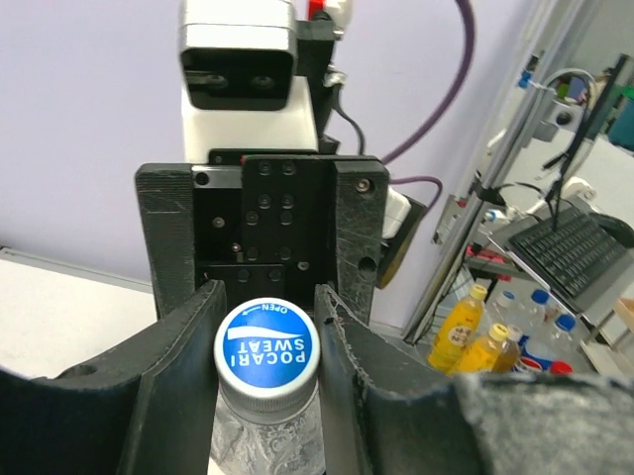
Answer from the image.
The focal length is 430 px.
**Question:** Need depth of point (227, 90) from the camera. Measure in m.
**Answer:** 0.168 m

**Question:** the depth at point (33, 29)? Measure in m.
**Answer:** 0.727 m

**Question:** Quick one: depth of point (208, 255)? Measure in m.
**Answer:** 0.195 m

**Question:** How far does the camera sit from point (317, 263)? Measure in m.
**Answer:** 0.197 m

**Question:** depth of point (344, 70)
Measure in m.
**Answer:** 0.807 m

**Question:** Point (388, 53): more than 0.57 m from the lens or not?
**Answer:** Yes

**Question:** Quick one: depth of point (596, 217)? Measure in m.
**Answer:** 0.893 m

**Question:** Point (208, 255) and point (33, 29): distance? Measure in m.
**Answer:** 0.800 m

